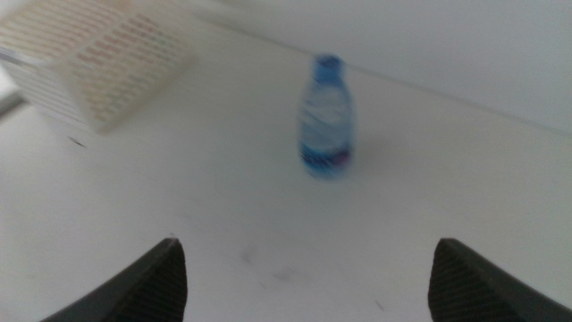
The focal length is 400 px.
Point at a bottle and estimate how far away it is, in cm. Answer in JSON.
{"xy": [326, 121], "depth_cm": 44.8}
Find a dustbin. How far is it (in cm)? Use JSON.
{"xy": [98, 62], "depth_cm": 56.3}
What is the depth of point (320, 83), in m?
0.420
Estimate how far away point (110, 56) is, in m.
0.579
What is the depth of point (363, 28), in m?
0.625
